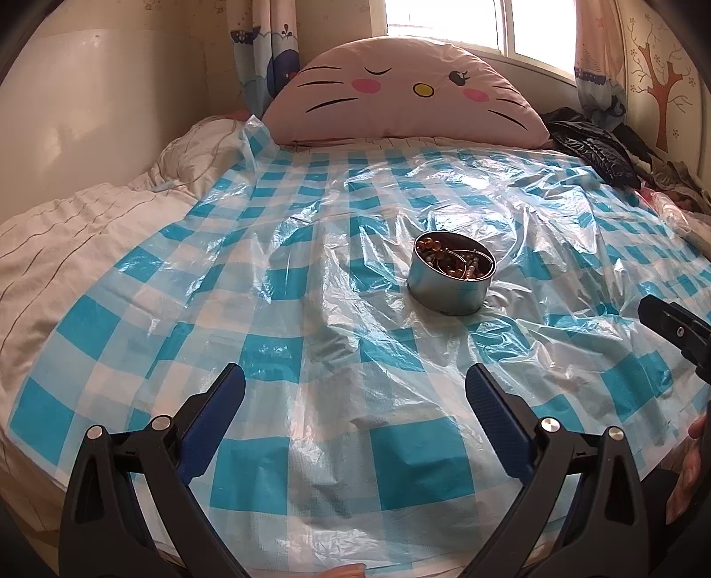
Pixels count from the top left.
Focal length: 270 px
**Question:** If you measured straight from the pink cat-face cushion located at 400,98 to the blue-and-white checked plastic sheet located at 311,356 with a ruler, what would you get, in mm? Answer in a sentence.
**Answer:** As the crow flies, the pink cat-face cushion located at 400,98 to the blue-and-white checked plastic sheet located at 311,356 is 901 millimeters.

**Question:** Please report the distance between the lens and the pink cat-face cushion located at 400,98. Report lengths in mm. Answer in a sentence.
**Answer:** Measured from the camera, the pink cat-face cushion located at 400,98 is 757 millimeters away.

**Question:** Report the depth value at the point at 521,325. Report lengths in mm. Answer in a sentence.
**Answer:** From the lens, the point at 521,325 is about 240 millimeters away.

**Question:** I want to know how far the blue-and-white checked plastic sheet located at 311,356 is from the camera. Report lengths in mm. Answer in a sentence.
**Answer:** The z-distance from the camera to the blue-and-white checked plastic sheet located at 311,356 is 237 millimeters.

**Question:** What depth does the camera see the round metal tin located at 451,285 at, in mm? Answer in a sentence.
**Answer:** The distance between the lens and the round metal tin located at 451,285 is 260 millimeters.

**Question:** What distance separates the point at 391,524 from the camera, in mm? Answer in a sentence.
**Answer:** The point at 391,524 appears at a camera distance of 114 millimeters.

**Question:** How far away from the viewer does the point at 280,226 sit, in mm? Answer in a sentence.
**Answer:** In camera coordinates, the point at 280,226 has a depth of 411 millimeters.

